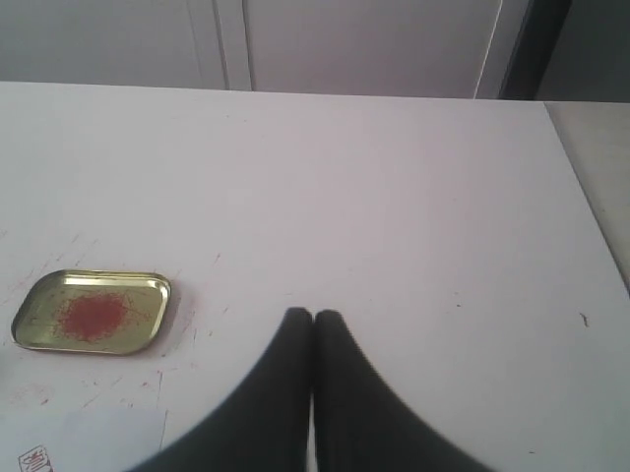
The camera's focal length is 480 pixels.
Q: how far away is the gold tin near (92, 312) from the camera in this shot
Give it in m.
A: 0.463 meters
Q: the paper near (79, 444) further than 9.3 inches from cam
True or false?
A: true
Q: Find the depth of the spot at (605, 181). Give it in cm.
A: 57.2 centimeters
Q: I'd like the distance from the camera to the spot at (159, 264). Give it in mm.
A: 503 millimeters
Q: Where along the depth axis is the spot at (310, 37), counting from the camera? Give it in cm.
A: 77.0 centimeters
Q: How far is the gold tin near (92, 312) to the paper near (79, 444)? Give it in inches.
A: 4.8 inches
